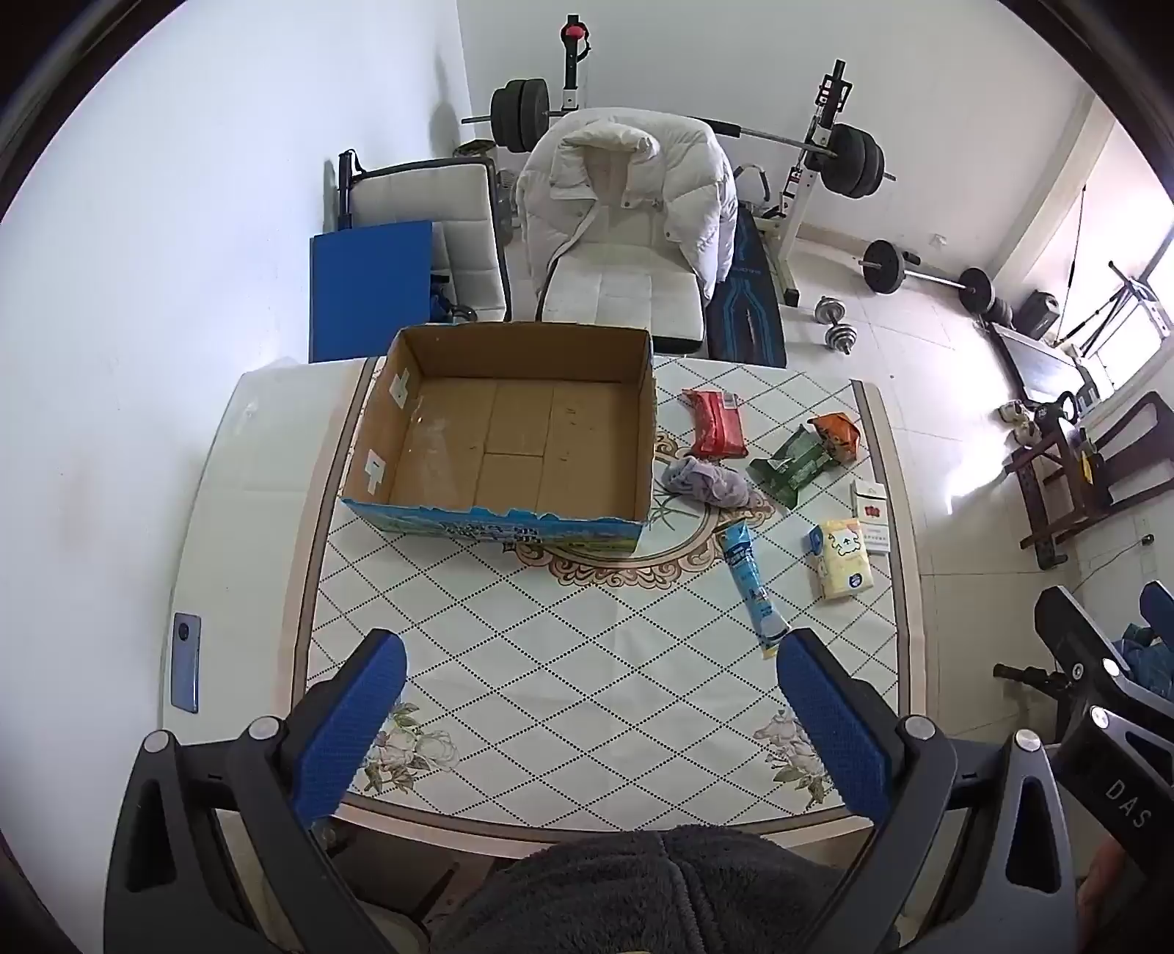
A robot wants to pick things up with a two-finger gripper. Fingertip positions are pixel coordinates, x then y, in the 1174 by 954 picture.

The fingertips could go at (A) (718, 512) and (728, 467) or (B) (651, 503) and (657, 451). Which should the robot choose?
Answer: A

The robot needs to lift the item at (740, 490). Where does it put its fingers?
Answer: [[700, 512], [721, 459]]

